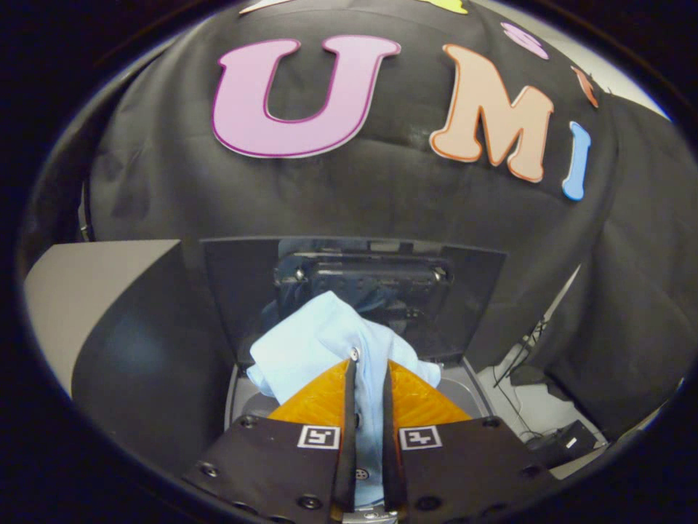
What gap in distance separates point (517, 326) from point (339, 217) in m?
0.756

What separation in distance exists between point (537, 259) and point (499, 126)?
42.9 cm

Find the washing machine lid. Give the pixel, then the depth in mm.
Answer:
(466, 291), 283 mm

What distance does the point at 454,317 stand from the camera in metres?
0.302

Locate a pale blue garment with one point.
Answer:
[329,342]

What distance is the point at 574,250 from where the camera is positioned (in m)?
0.515

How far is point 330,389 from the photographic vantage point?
9.9 centimetres

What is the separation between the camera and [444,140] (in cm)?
34.2

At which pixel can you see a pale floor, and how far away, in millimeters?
(539,411), 691 millimeters

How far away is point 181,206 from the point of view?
0.372 meters

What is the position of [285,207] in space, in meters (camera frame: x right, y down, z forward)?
(-0.115, -0.112, 0.405)

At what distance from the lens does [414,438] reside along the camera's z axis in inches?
2.14

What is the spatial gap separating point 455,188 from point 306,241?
323mm

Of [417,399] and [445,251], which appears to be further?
[445,251]

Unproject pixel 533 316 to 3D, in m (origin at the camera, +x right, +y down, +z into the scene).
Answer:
(0.669, 0.228, 0.660)

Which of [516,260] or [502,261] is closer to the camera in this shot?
[502,261]

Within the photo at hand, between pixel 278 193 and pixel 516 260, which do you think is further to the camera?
pixel 516 260

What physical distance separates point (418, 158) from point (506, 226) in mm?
277

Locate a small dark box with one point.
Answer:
(571, 440)

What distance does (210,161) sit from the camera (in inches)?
13.32

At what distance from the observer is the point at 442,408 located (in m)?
0.075
